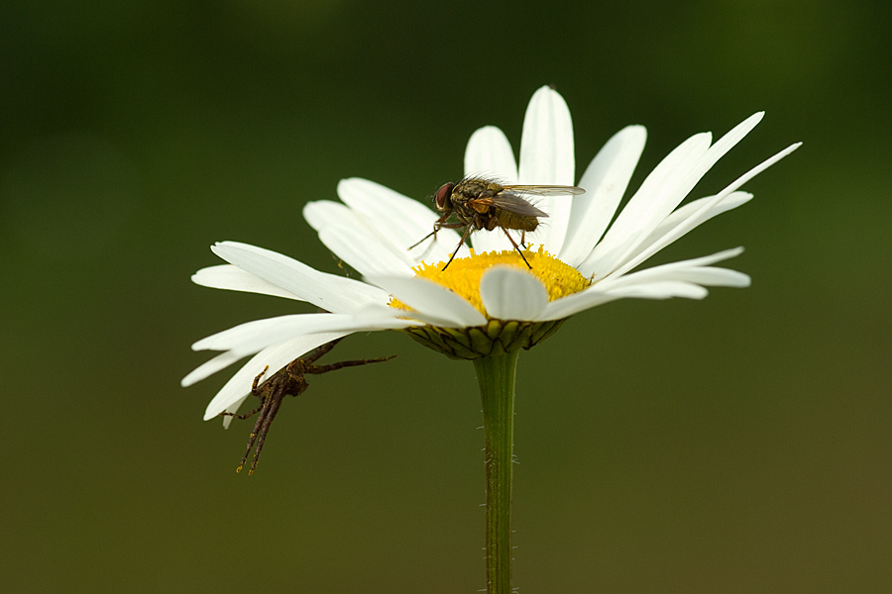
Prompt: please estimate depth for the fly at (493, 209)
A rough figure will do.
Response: about 9 centimeters

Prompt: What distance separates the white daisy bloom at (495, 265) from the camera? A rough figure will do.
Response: about 8 centimeters

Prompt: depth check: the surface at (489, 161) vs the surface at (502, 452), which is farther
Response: the surface at (489, 161)

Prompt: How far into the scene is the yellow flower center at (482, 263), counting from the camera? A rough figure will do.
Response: about 9 centimeters

